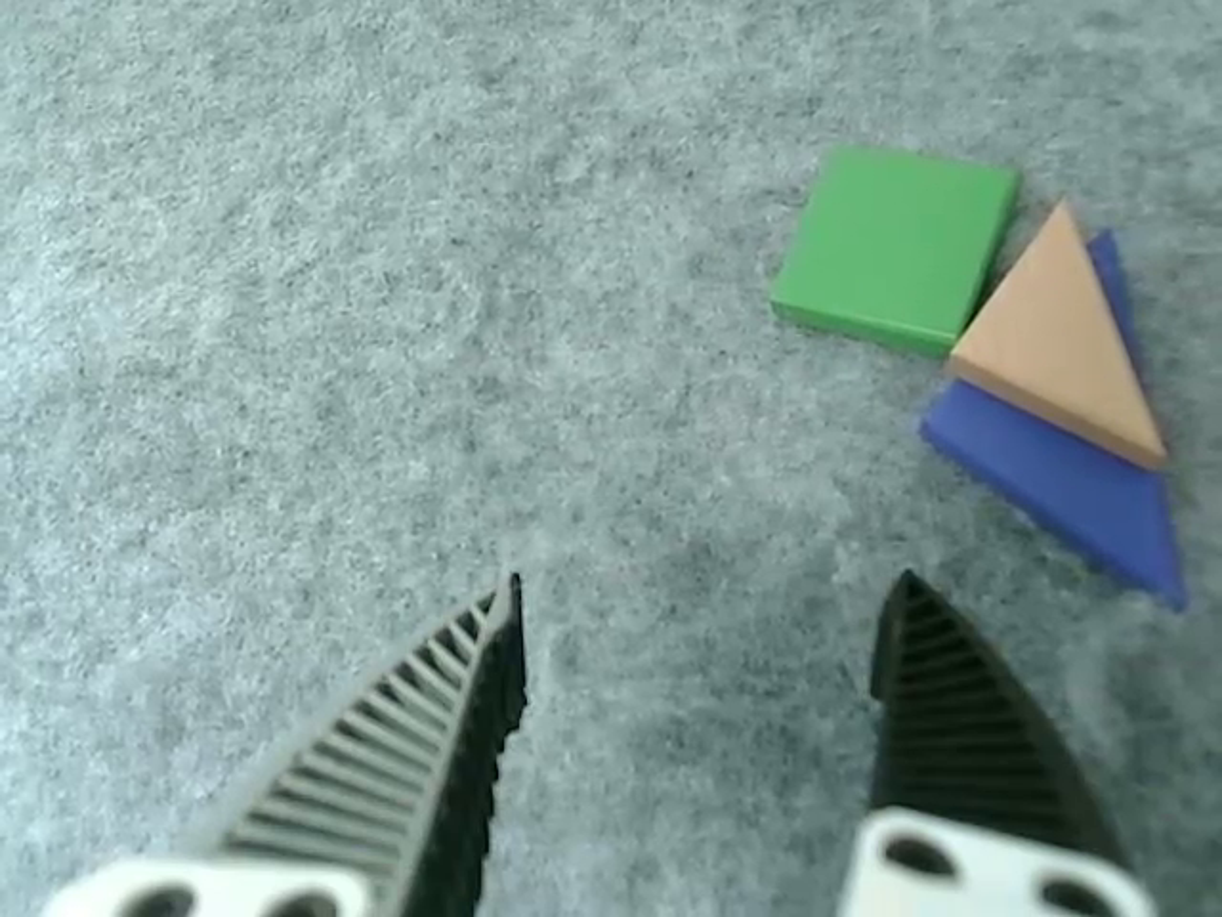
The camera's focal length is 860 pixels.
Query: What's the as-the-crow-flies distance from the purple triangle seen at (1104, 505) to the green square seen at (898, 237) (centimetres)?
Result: Somewhere around 6.0 cm.
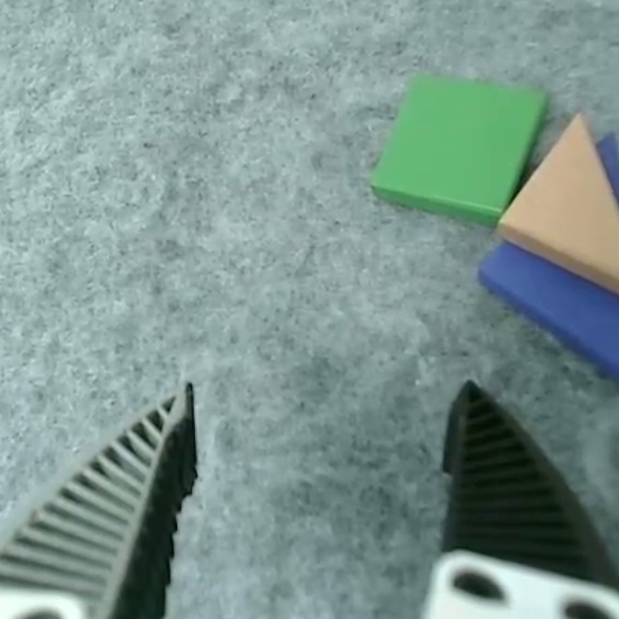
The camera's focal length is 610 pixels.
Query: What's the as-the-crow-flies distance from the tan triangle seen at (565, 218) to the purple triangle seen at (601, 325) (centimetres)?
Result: Somewhere around 2.5 cm.
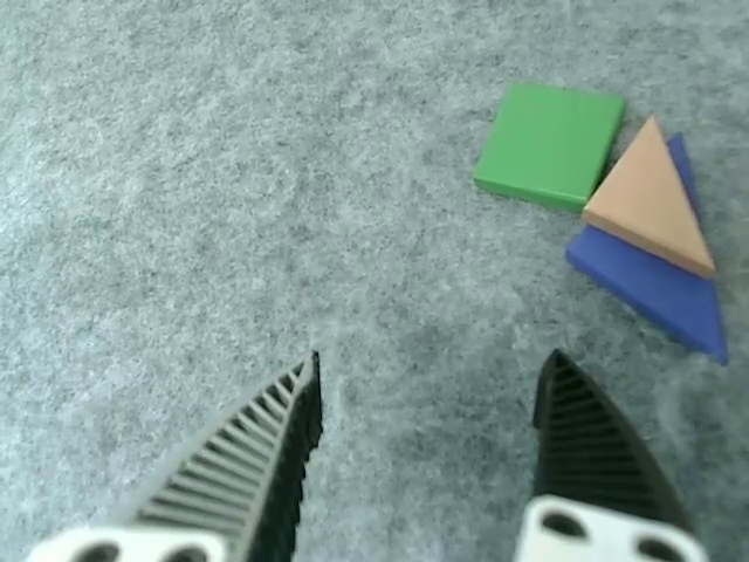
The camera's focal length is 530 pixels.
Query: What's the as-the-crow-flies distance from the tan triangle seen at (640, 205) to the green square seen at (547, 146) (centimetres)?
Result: Somewhere around 3.5 cm.
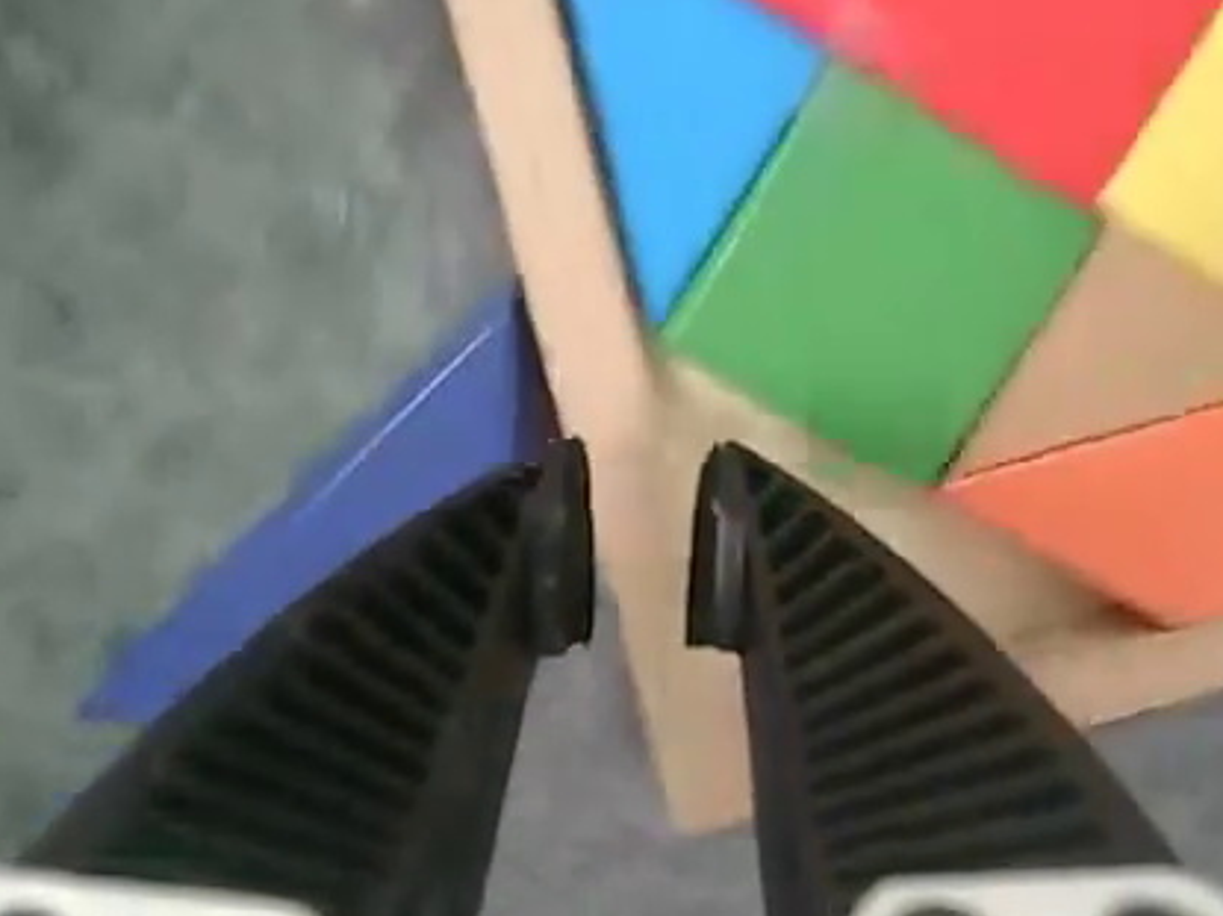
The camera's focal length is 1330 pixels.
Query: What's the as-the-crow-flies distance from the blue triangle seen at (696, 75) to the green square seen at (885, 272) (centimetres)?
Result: Somewhere around 3.0 cm.
